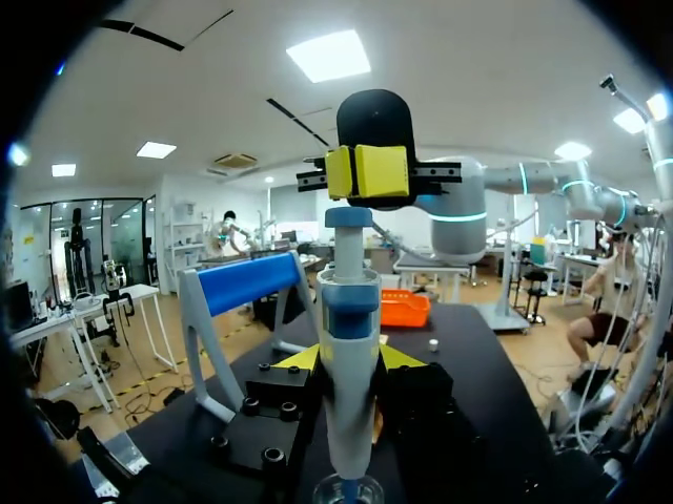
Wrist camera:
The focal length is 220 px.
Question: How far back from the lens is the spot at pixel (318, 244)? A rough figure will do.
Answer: Depth: 5.3m.

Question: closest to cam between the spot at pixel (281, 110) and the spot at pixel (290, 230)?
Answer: It looks like the spot at pixel (281, 110) is nearer.

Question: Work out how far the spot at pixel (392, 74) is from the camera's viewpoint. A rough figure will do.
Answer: The depth is 1.6m.

